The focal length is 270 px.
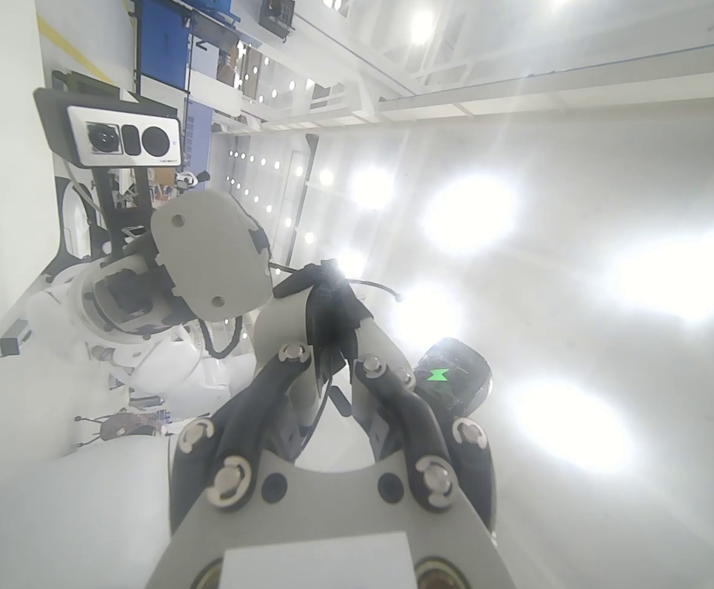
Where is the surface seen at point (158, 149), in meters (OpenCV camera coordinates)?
(-0.133, -0.097, 0.171)

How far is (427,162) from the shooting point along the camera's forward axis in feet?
14.483

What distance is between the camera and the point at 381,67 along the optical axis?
4670 millimetres

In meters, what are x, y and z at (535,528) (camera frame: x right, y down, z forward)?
(2.184, 2.904, 3.485)

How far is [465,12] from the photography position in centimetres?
383.3

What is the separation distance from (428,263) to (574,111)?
7.619 feet

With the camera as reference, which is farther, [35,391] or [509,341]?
[509,341]

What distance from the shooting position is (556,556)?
3369 millimetres

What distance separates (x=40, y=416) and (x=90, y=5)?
3.913 metres

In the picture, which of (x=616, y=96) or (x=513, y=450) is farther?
(x=513, y=450)

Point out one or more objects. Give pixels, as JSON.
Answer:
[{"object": "zip tie", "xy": [380, 289]}]

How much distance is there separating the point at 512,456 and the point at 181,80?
7.808 m

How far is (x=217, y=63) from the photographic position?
482.7 cm

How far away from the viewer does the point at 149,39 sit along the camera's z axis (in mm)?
4005

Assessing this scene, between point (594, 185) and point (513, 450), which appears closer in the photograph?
point (594, 185)

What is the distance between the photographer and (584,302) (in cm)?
303.9

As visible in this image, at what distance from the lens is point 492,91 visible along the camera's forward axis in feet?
11.735

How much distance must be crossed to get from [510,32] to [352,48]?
8.084ft
